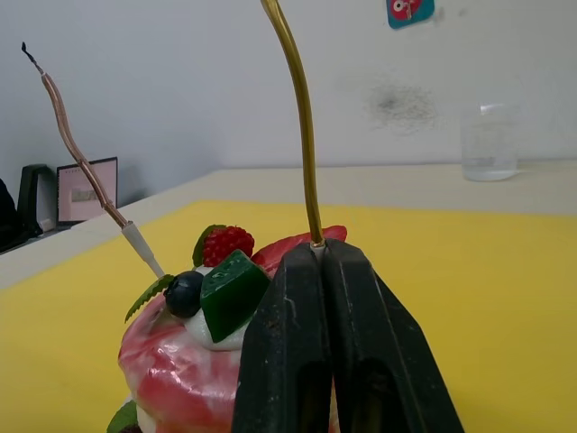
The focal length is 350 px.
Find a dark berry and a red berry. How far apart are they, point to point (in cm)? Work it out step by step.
Dark berry: at (183, 292), depth ≈ 11.8 cm
Red berry: at (227, 239), depth ≈ 13.4 cm
Gap in the image plane ≈ 2.1 cm
Depth gap = 13.4 − 11.8 = 1.6 cm
Distance = √(gap in the image plane² + depth gap²) = √(2.1² + 1.6²) = 2.6 cm
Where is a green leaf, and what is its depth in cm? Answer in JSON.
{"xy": [163, 281], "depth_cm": 13.0}
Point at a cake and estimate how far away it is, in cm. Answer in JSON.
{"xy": [178, 356], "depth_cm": 11.0}
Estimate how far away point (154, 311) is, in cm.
12.8
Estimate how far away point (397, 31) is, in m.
0.579
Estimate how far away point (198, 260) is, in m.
0.137
